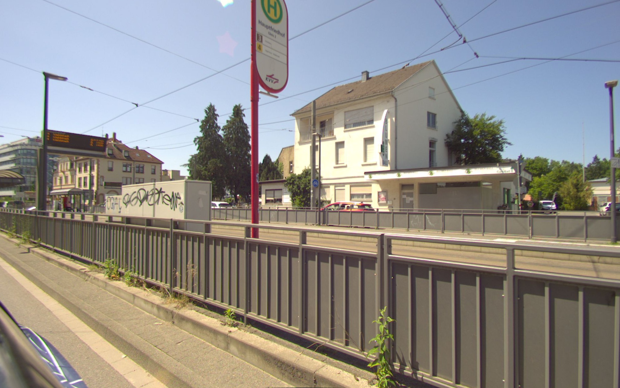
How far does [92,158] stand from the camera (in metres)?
10.6

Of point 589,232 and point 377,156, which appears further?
point 377,156

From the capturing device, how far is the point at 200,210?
3998 millimetres

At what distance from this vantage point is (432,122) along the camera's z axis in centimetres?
3254

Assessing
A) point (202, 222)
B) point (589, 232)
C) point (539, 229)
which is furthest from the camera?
point (539, 229)

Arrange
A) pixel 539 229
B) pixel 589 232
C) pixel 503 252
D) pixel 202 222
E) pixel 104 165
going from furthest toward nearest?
pixel 104 165, pixel 539 229, pixel 589 232, pixel 503 252, pixel 202 222

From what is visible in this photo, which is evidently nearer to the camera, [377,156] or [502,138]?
[377,156]

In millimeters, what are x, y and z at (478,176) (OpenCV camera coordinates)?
(11725, -1093, 21861)

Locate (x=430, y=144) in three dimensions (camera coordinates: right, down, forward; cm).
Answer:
(1159, -434, 2987)

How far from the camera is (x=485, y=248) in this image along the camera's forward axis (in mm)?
9255

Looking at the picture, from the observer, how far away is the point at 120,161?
7486 cm

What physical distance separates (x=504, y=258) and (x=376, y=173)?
16.1 m

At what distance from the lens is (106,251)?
5.45 meters

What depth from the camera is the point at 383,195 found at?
26.4 m

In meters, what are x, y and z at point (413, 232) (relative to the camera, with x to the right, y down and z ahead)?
(4.37, 1.57, 13.05)

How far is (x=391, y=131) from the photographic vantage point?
26.0 m

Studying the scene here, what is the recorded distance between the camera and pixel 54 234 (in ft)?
24.7

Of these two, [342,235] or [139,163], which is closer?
[342,235]

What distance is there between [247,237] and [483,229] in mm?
9185

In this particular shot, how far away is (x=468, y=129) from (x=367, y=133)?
9.76m

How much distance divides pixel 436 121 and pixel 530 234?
2091 centimetres

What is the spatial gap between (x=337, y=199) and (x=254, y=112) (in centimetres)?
2625

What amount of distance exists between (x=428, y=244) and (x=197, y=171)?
40.6 m
